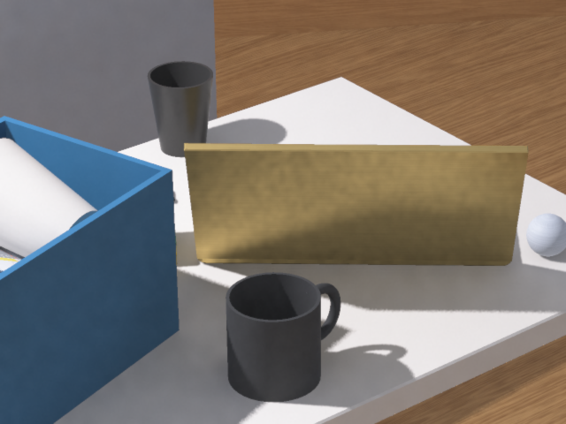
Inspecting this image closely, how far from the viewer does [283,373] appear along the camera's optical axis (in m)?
1.66

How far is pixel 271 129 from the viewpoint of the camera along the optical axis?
84.55 inches

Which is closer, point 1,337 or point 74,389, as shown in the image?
point 1,337

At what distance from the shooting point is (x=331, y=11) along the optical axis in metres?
4.62

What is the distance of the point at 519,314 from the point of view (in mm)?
1797

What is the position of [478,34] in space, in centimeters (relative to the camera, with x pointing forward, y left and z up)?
(462.5, -47.5, 43.4)

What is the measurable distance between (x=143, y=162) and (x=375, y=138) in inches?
18.80

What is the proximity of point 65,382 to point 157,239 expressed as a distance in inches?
6.18

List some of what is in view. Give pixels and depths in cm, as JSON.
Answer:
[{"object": "cup", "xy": [180, 103], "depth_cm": 204.8}, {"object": "ball", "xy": [546, 234], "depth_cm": 186.6}]

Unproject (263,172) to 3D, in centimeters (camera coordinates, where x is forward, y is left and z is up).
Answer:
(174.7, 1.8, 3.6)

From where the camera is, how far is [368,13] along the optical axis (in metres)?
4.64

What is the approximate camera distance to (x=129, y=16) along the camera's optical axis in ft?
7.86

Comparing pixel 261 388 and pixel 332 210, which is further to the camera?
pixel 332 210

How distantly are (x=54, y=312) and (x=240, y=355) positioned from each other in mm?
172

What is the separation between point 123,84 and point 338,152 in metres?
0.77

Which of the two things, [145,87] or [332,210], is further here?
[145,87]

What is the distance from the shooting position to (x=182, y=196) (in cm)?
200.9

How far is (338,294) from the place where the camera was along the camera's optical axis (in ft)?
5.64
